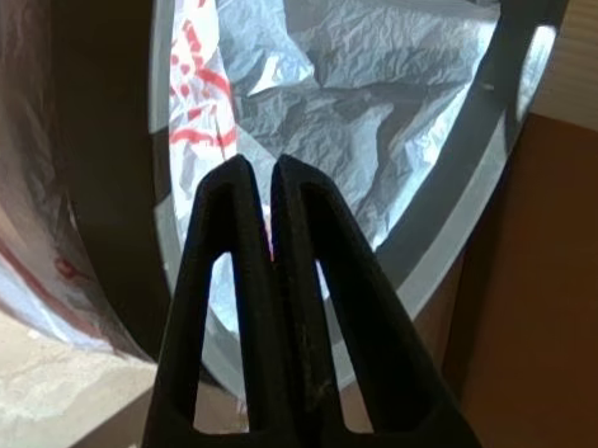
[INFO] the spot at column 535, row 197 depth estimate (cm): 111
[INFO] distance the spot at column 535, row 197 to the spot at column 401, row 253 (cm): 87
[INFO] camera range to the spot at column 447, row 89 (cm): 31
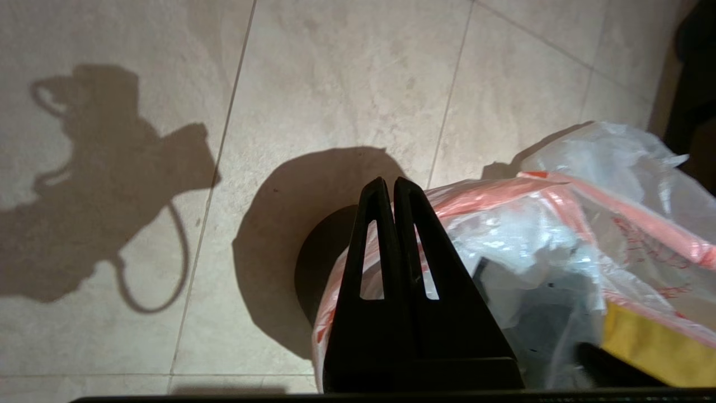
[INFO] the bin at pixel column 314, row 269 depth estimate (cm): 50
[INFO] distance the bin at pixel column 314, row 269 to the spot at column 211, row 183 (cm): 17
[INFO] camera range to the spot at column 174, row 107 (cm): 42
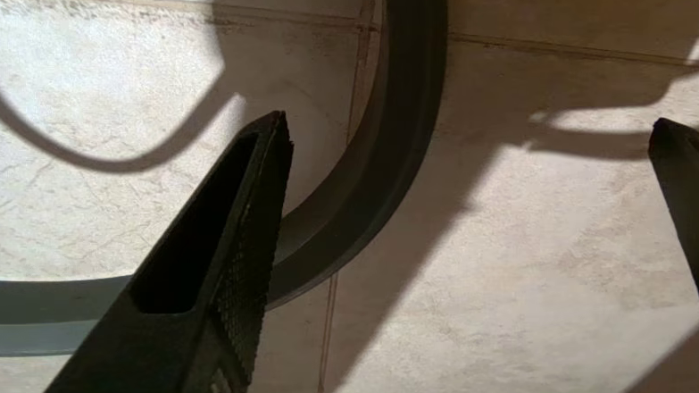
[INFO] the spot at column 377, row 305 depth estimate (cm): 22
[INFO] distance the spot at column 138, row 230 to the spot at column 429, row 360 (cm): 14
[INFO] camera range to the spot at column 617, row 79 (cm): 14
